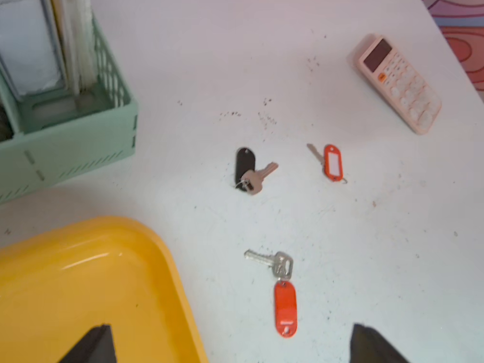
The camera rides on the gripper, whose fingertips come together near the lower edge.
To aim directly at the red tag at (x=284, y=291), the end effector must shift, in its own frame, down.
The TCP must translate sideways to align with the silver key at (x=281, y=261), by 0.054 metres right.
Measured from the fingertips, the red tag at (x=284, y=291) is 0.245 metres away.
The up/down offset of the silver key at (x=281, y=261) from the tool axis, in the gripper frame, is 0.149 metres down.
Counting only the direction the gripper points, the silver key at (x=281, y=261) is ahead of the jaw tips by 0.195 metres.
